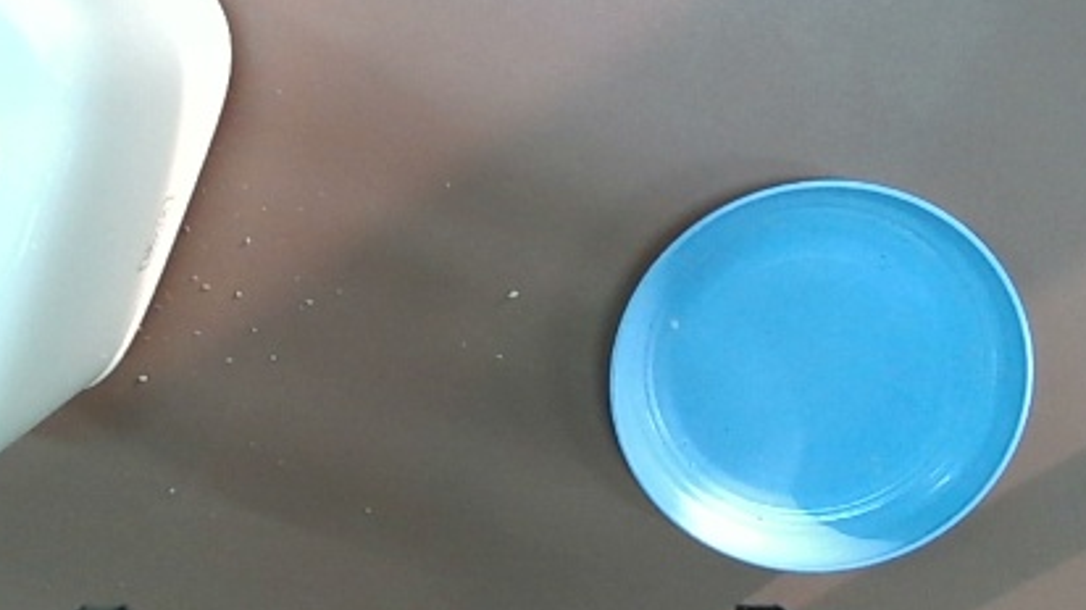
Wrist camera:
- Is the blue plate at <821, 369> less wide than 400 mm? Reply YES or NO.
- YES
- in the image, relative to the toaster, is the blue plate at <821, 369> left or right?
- right
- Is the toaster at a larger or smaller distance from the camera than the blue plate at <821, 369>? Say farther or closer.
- closer
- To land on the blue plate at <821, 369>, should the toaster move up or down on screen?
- down
